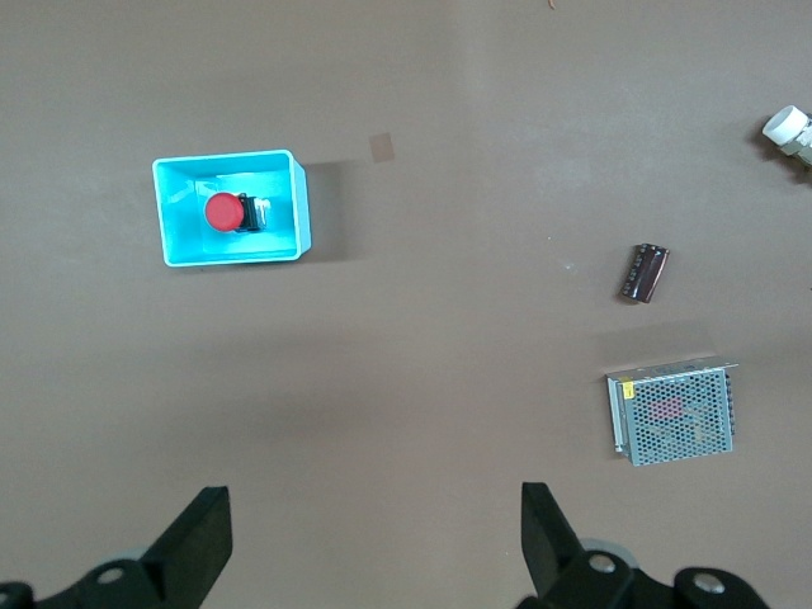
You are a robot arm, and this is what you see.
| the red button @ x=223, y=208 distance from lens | 48.6 cm |
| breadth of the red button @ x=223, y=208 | 3.8 cm |
